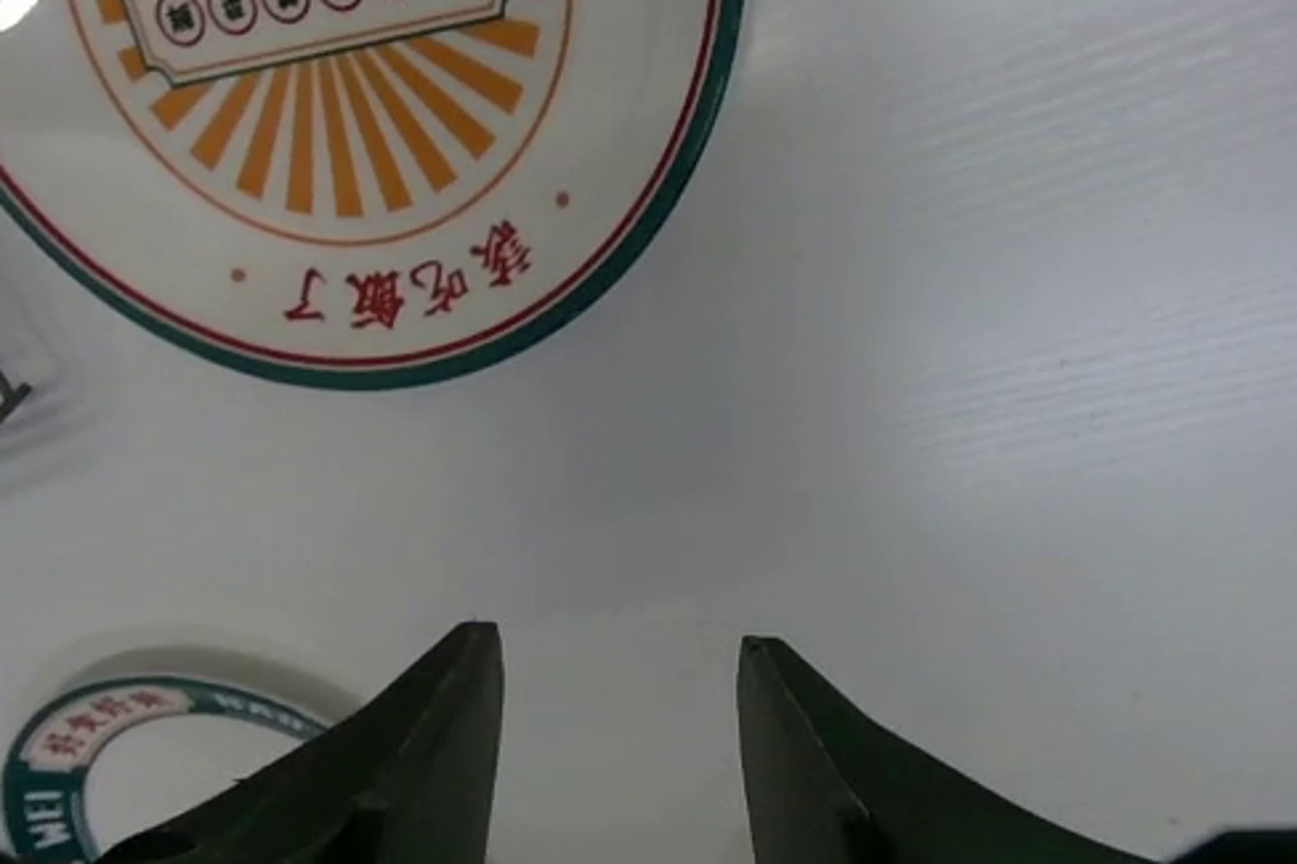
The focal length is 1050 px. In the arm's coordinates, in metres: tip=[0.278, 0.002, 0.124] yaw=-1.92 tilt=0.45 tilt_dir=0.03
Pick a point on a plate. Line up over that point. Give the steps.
Plate: pixel (349, 118)
Spot straight below the gripper: (708, 367)
Error right in the image ≈ -0.088 m
Error up in the image ≈ 0.061 m
Image right, in the arm's axes = (cos(yaw), sin(yaw)) = (cos(-1.92), sin(-1.92)) = (-0.342, -0.940)
Image up, in the arm's axes = (-sin(yaw), cos(yaw)) = (0.940, -0.342)
Move = error right * image right + error up * image up = -0.088 * (-0.342, -0.940) + 0.061 * (0.940, -0.342) = (0.087, 0.062) m
Goal = tip + move = (0.278, 0.002) + (0.087, 0.062) = (0.365, 0.064) m
Distance to move = sqrt(0.087^2 + 0.062^2) = 0.107 m
Lined up already (within 0.02 m)? 0.107 >= 0.02, so no
